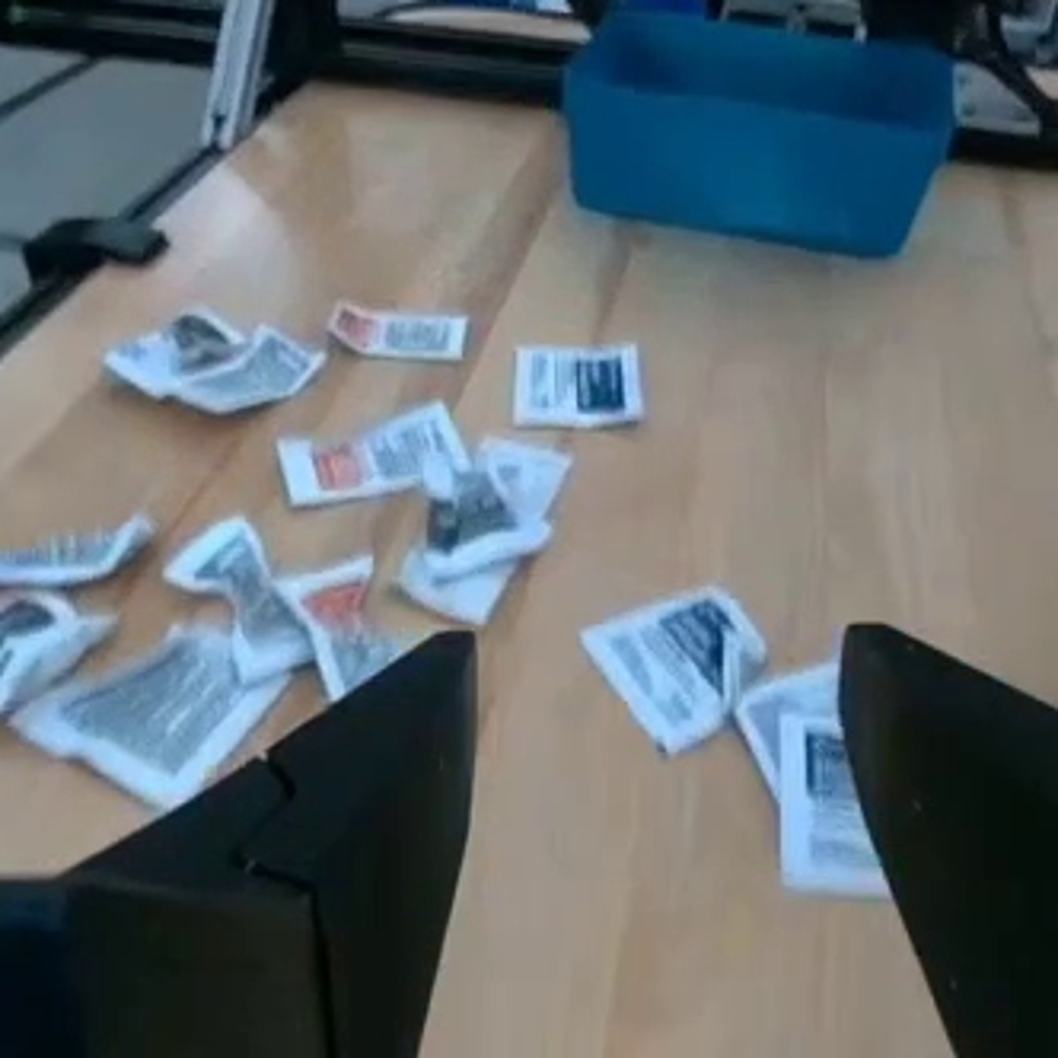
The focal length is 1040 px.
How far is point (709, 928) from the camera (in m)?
0.245
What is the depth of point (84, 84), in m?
2.596
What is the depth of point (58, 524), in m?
0.338
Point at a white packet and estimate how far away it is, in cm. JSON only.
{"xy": [371, 466], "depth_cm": 36.7}
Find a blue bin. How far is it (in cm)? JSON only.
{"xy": [753, 132], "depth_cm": 47.4}
